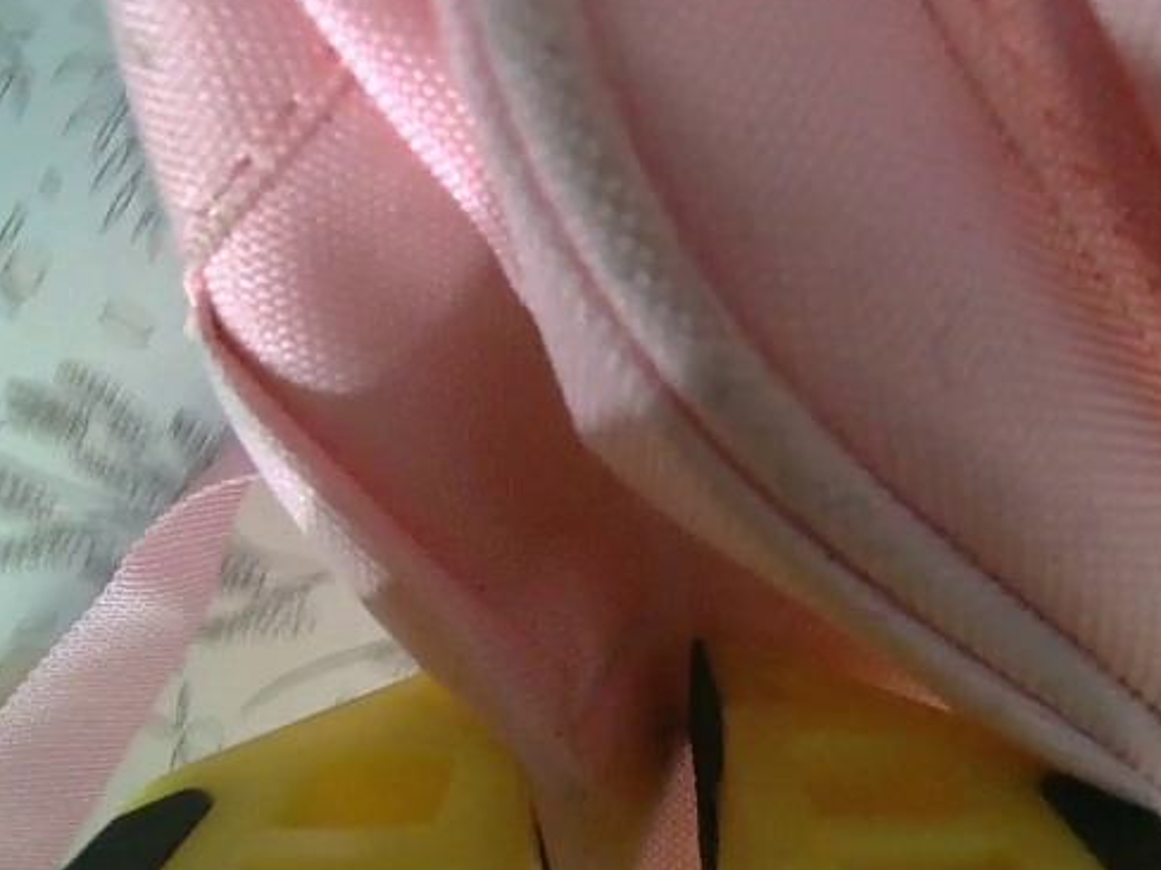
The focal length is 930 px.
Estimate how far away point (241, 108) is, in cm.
6.3
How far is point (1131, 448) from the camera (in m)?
0.065
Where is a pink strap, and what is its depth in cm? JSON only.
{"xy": [67, 714], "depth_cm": 14.9}
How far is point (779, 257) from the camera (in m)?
0.060
